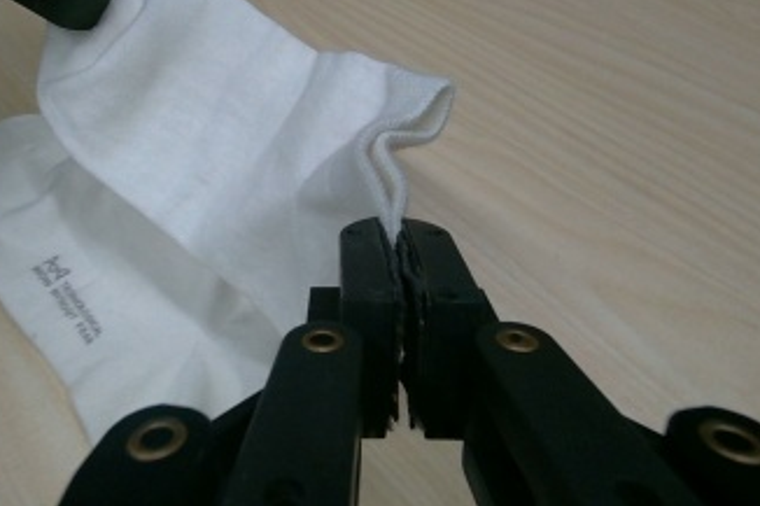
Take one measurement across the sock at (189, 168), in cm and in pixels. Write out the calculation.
Actual size ≈ 14.8 cm
Edge pixels: (35, 344), (300, 43)
Size in the image = sqrt((300 - 35)^2 + (344 - 43)^2) = 401 px
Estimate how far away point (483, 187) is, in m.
0.216
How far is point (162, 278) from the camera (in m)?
0.198
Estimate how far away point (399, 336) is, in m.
0.081
